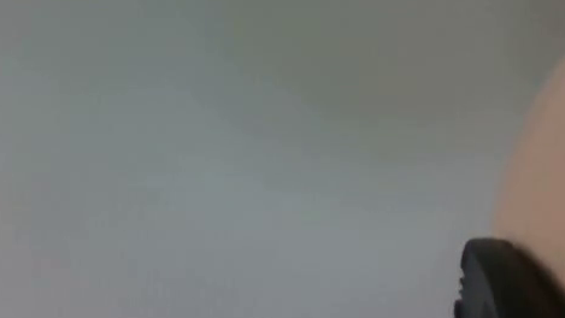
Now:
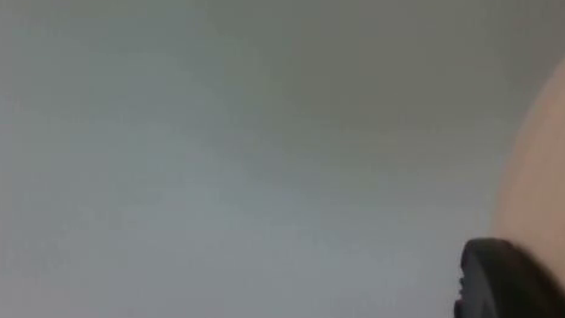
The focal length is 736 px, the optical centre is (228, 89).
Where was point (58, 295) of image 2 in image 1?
[60, 308]
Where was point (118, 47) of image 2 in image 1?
[113, 72]
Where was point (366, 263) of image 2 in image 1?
[361, 276]
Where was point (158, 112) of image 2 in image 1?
[153, 133]
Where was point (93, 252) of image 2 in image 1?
[92, 267]
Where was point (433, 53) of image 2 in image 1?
[427, 72]
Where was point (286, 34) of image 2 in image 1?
[278, 55]
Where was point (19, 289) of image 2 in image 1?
[23, 303]
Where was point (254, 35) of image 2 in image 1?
[247, 57]
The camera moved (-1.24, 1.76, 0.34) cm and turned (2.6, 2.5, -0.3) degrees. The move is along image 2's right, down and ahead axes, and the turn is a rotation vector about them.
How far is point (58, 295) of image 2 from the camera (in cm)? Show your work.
Match in image 1: (60, 308)
Lens distortion: small
Without the rotation = (60, 308) rotated by (-2.6, -2.5, 0.3) degrees = (22, 347)
Shift in y = 347 - 295 = 52 px
Pixels from centre = 347 - 89 = 258 px
Depth = (focal length * move down - pixels from centre * move ahead) / shift = (736 * 1.76 - 258 * 0.34) / 52 = (1295.36 - 87.72) / 52 = 1207.64 / 52 = 23.2 cm
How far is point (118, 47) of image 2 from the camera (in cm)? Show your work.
Match in image 1: (113, 72)
Lens distortion: small
Without the rotation = (113, 72) rotated by (-2.6, -2.5, 0.3) degrees = (80, 105)
Shift in y = 105 - 47 = 58 px
Pixels from centre = 105 - 89 = 16 px
Depth = (focal length * move down - pixels from centre * move ahead) / shift = (736 * 1.76 - 16 * 0.34) / 58 = (1295.36 - 5.44) / 58 = 1289.92 / 58 = 22.2 cm
